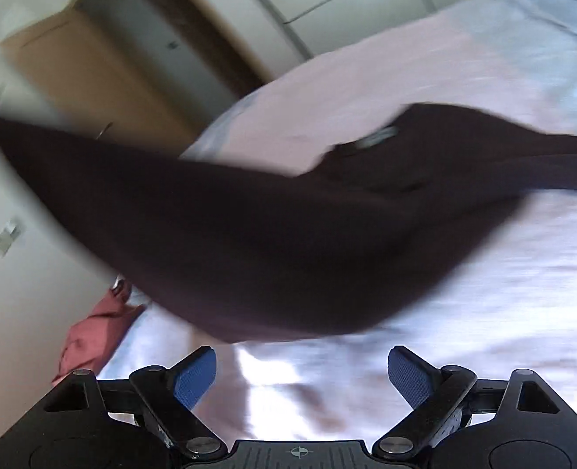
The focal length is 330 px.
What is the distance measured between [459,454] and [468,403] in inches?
1.34

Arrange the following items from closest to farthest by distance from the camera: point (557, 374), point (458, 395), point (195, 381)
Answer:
1. point (458, 395)
2. point (195, 381)
3. point (557, 374)

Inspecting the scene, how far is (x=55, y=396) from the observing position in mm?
64

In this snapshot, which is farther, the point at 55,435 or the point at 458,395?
the point at 458,395

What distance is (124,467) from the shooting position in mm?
43

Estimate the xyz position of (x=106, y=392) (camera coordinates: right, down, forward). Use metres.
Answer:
(-0.053, 0.043, 0.074)

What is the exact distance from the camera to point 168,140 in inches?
85.93

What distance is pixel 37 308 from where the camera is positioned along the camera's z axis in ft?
3.92

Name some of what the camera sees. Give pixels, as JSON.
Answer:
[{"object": "reddish garment", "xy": [89, 337]}, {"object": "cardboard box", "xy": [81, 65]}]

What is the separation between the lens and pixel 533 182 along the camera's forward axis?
234 mm

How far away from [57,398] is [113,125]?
7.138 feet

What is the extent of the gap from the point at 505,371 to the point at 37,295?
1730mm

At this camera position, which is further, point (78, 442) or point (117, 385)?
point (117, 385)

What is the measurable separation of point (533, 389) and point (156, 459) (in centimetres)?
9.6

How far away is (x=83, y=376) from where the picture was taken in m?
0.07

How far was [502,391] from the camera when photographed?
2.78 inches

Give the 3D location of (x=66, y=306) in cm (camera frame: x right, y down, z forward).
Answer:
(-111.8, 31.8, 133.1)

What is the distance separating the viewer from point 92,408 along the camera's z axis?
0.06m
